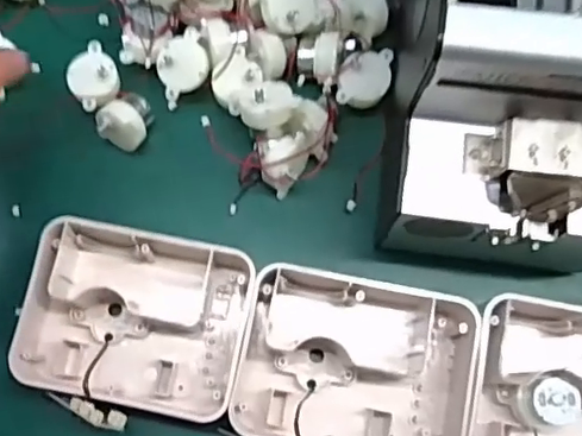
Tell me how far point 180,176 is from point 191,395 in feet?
0.475

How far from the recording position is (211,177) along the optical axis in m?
0.445

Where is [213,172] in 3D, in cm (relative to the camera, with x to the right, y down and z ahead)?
(-5.2, -3.0, 44.6)

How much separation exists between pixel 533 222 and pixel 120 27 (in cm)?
27.7

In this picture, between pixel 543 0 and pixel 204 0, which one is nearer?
pixel 543 0

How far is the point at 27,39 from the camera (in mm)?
458

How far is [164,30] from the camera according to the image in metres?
0.438

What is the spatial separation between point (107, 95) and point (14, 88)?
7.4 cm

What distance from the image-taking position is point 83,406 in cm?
35.9

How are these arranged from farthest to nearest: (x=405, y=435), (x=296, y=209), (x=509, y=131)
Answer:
(x=296, y=209)
(x=405, y=435)
(x=509, y=131)

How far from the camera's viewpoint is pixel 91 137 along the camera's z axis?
1.470 feet

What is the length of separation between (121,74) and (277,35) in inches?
4.11

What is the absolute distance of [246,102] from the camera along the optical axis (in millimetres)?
414

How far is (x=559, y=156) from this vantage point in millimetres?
342

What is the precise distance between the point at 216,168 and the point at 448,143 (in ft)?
0.502

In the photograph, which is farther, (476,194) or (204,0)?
(204,0)

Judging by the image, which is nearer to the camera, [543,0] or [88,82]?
[543,0]

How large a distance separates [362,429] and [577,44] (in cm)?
23.0

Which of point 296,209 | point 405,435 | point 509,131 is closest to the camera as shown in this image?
point 509,131

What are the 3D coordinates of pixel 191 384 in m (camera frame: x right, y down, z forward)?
(-0.061, 0.101, 0.398)

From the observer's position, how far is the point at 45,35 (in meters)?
0.464

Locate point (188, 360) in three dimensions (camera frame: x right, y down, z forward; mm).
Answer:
(-63, 87, 403)

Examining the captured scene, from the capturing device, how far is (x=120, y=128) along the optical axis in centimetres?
42.1
